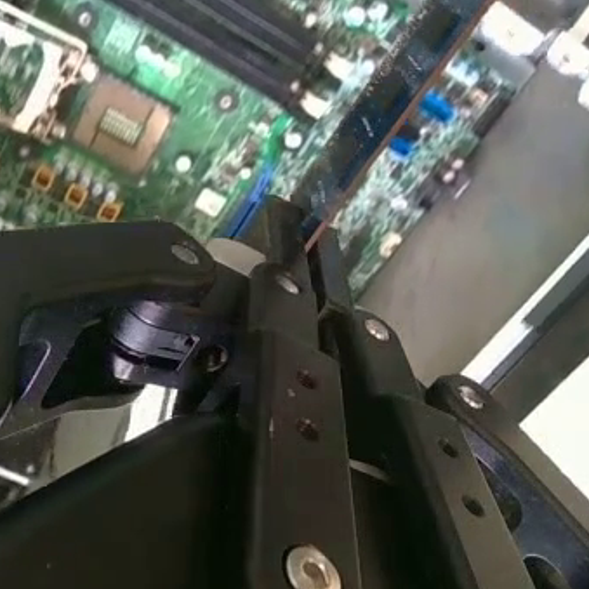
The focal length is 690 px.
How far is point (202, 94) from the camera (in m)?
0.337
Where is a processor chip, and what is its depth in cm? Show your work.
Location: (124, 124)
Opposite edges: (84, 106), (159, 145)
Size in the image = √((159 − 84)² + (145 − 106)²) = 85 px
Physical size ≈ 4.1 cm
Depth = focal length × physical size ÷ size in the image = 690 × 4.1 ÷ 85 = 33.3 cm
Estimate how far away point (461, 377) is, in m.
0.119
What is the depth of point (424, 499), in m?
0.079
